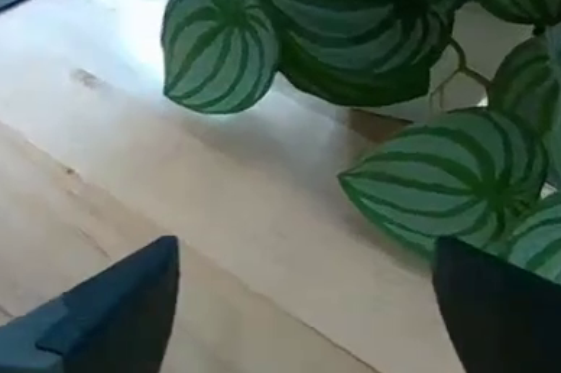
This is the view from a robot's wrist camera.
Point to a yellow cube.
yellow cube not found
For a straight-on approach to the potted plant at <434, 91>, what lateral and vertical repositioning does the gripper need first? (in millimetres) Count left and down as positive.
[-40, -29]
